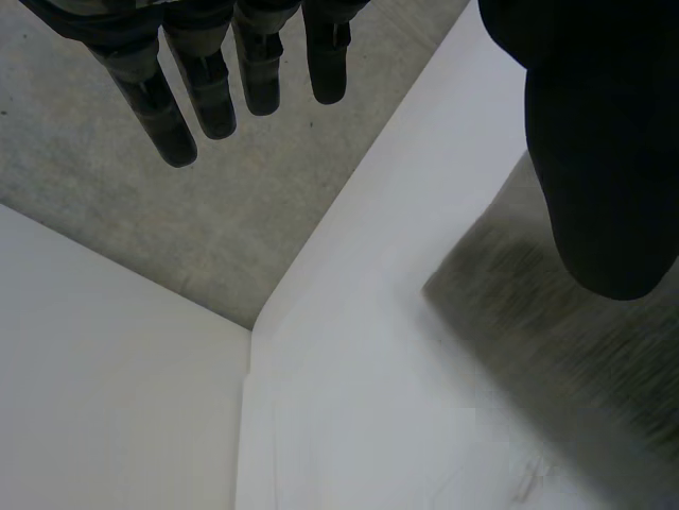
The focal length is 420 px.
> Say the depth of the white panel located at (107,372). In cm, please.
about 46.0 cm
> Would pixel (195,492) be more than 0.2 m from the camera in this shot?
yes
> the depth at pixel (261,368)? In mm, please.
about 558 mm
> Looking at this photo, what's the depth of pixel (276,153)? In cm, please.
about 66.5 cm
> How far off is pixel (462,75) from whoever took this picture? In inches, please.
about 18.9 in
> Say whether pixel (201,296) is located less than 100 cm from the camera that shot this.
yes
